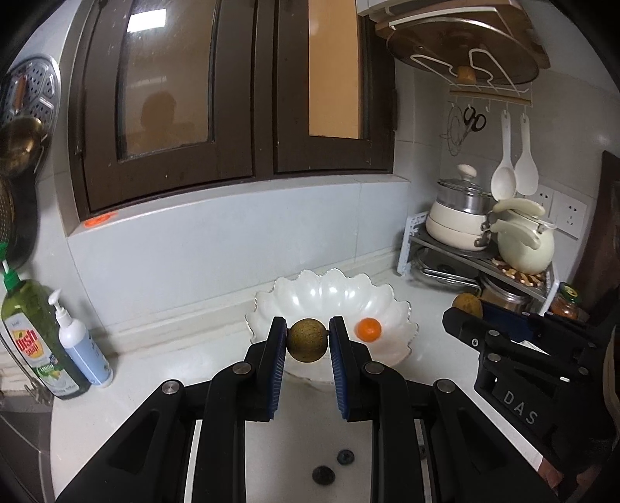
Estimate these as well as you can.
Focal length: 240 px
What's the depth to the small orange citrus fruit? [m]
Approx. 0.397 m
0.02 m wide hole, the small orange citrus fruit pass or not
No
